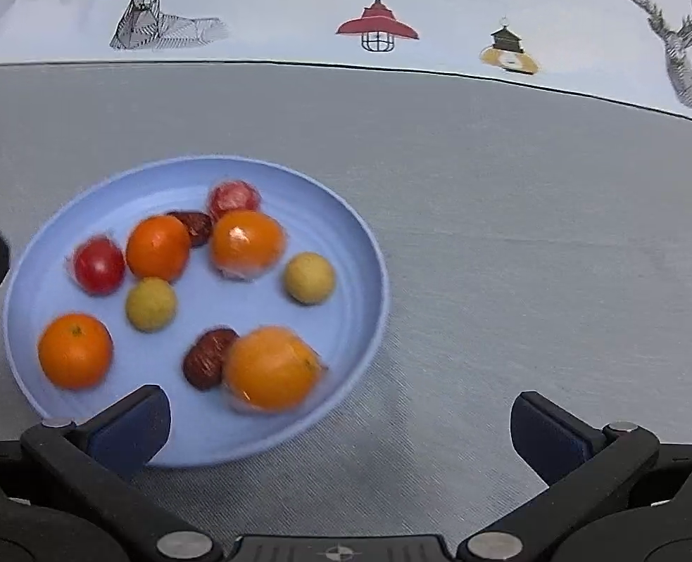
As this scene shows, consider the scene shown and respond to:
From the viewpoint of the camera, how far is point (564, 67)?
1.590 feet

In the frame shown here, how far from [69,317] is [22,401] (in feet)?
0.173

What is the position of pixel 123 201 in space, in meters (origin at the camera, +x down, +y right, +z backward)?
(-0.048, -0.136, -0.300)

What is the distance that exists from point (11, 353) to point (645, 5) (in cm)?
68.5

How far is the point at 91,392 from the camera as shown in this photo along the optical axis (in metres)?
0.227

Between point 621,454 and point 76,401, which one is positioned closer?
point 621,454

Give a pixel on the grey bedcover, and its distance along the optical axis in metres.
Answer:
(593, 235), 0.332 metres

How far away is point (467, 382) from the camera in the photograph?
25.2cm

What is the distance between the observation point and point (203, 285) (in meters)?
0.278

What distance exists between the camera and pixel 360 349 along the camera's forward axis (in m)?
0.241

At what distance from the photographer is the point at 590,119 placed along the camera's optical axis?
0.432 metres

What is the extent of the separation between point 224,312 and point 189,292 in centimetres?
2.3

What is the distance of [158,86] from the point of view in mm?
414

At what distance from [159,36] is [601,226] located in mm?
441

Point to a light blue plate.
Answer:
[374, 284]

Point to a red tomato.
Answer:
(100, 264)

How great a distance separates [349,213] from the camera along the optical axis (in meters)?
0.291

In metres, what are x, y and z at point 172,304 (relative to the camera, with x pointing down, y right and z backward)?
(0.012, -0.085, -0.250)

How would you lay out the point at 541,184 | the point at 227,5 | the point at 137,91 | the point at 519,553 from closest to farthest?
the point at 519,553 → the point at 541,184 → the point at 137,91 → the point at 227,5

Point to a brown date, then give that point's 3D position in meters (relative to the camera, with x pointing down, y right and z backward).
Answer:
(205, 358), at (0.035, -0.063, -0.230)

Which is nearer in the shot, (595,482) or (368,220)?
(595,482)
